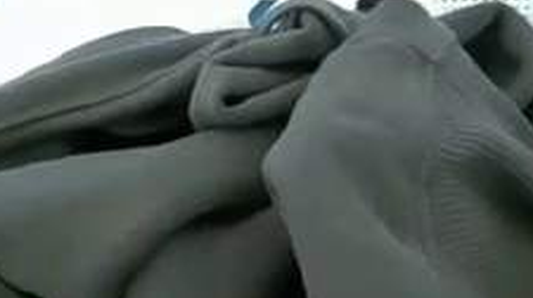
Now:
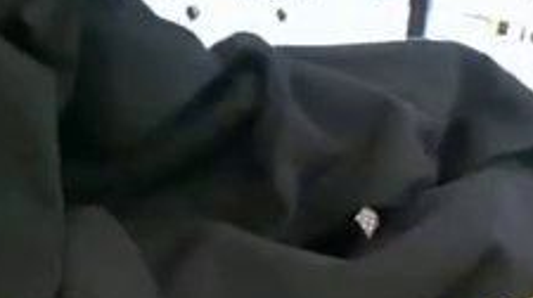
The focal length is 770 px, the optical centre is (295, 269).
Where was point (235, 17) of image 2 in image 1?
out of view
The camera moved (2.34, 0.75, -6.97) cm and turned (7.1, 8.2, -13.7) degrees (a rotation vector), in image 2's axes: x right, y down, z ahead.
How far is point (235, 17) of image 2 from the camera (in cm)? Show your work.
In image 1: out of view, so can't triangulate
Depth by eye ≈ 354.3 cm
